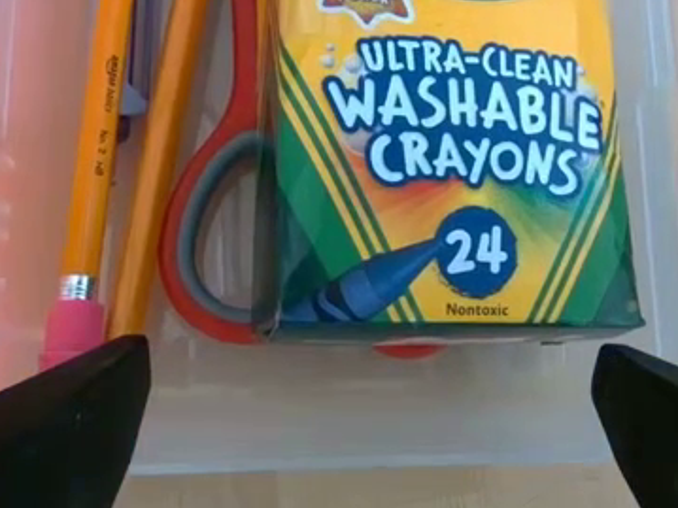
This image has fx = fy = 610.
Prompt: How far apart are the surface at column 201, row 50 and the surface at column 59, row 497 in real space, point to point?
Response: It's about 10.6cm.

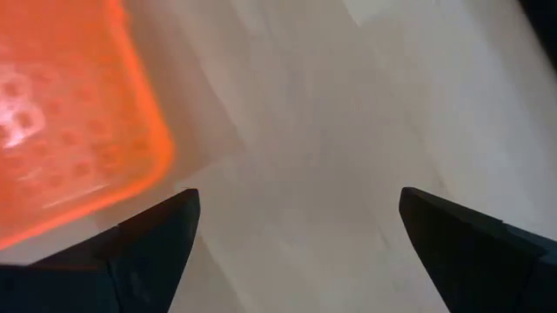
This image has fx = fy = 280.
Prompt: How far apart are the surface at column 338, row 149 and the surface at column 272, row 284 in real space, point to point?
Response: It's about 9.1cm.

